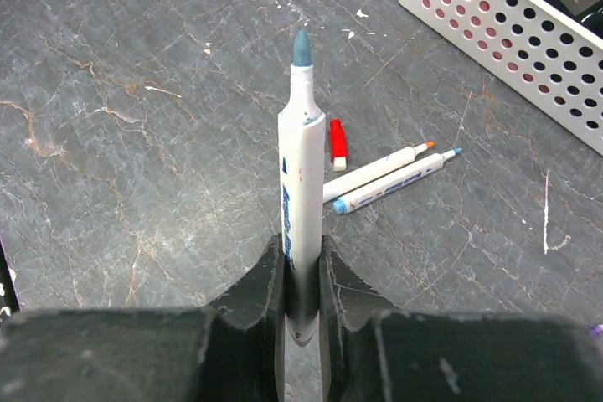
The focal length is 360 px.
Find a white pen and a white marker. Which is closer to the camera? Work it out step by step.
White pen: at (301, 117), depth ~ 9.1 cm
White marker: at (409, 173), depth ~ 27.7 cm
Depths: 9.1 < 27.7
Closer to the camera: white pen
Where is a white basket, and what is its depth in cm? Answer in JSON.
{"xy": [592, 88], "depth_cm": 25.0}
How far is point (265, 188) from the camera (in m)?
0.285
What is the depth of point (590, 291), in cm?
26.4
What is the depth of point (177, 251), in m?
0.272
